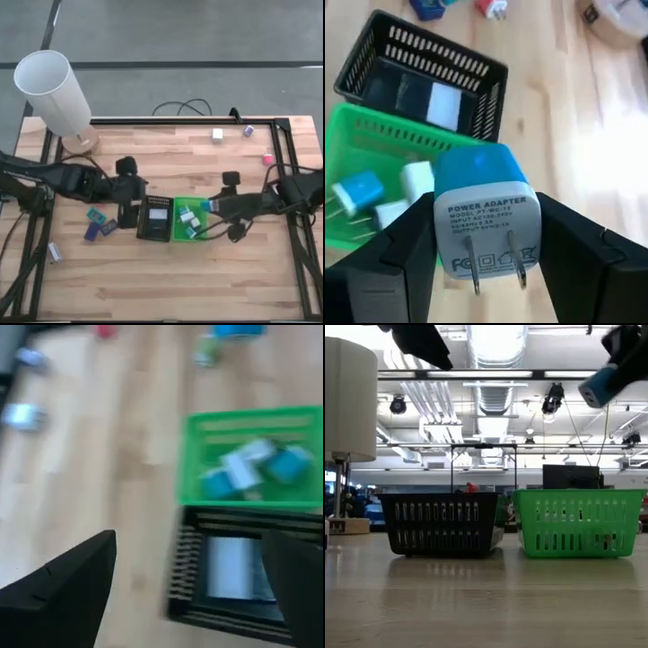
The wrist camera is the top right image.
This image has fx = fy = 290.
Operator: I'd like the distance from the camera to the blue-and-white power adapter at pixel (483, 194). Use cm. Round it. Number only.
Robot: 9
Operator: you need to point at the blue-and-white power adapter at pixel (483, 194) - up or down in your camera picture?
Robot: up
